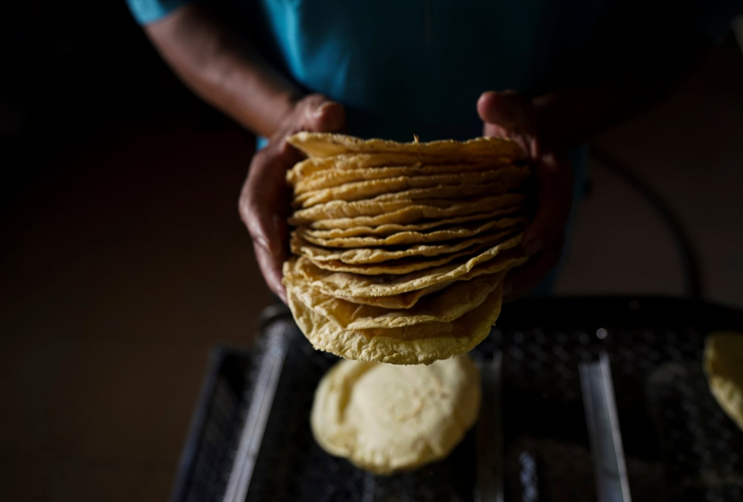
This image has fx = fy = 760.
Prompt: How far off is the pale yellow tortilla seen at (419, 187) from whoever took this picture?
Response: In camera coordinates, the pale yellow tortilla seen at (419, 187) has a depth of 18.5 inches.

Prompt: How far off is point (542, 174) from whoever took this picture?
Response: In camera coordinates, point (542, 174) has a depth of 20.8 inches.

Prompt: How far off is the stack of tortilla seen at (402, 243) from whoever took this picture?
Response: In camera coordinates, the stack of tortilla seen at (402, 243) has a depth of 18.3 inches.

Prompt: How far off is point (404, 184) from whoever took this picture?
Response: In camera coordinates, point (404, 184) has a depth of 18.4 inches.

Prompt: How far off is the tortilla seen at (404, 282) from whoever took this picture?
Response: In camera coordinates, the tortilla seen at (404, 282) has a depth of 17.6 inches.

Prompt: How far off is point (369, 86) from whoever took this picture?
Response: In camera coordinates, point (369, 86) has a depth of 25.7 inches.

